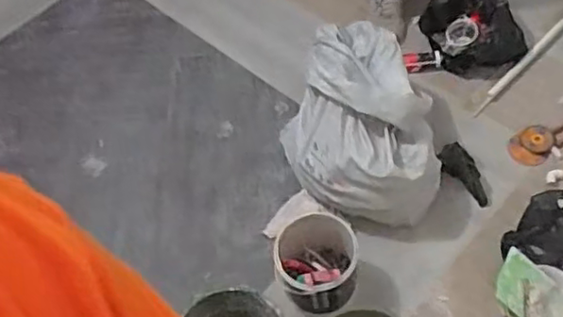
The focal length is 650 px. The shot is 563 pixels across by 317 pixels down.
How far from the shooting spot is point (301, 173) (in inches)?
61.60

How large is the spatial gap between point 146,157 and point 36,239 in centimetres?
156.3

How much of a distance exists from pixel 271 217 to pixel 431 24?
27.52 inches

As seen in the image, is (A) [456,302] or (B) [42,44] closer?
(A) [456,302]

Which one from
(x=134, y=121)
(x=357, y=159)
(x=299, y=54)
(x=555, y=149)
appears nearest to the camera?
(x=357, y=159)

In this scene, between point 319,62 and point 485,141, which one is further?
point 485,141

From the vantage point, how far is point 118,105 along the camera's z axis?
1.76m

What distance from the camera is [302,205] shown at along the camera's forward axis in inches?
64.08

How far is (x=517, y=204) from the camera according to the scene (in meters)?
1.52

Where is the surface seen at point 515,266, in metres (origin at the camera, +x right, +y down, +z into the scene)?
(0.518, 0.239, 1.429)

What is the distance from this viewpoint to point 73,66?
1837mm

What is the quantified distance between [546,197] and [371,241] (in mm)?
414

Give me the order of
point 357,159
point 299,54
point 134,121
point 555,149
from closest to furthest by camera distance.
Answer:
point 357,159 → point 555,149 → point 134,121 → point 299,54

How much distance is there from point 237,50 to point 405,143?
2.680 ft

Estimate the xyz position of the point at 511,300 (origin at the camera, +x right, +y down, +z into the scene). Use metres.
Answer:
(0.501, 0.309, 1.408)

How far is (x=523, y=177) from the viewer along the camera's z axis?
1564 mm

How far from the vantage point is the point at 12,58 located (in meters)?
1.88

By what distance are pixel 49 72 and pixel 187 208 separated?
1.827 feet

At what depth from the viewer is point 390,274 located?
1.52 m

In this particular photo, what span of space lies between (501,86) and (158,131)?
93.8 centimetres

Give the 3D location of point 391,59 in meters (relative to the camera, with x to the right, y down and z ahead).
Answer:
(0.267, -0.240, 1.554)

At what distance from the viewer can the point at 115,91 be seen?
1.77 m

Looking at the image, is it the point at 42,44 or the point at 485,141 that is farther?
the point at 42,44
